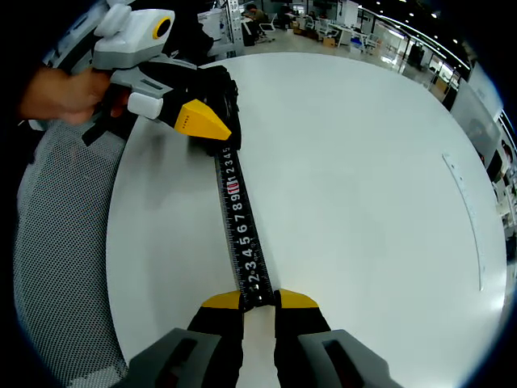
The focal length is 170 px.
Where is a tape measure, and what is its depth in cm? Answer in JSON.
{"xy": [248, 262], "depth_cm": 11.4}
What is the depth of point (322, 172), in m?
0.162
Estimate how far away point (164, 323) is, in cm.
11.4
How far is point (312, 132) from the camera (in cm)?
18.2
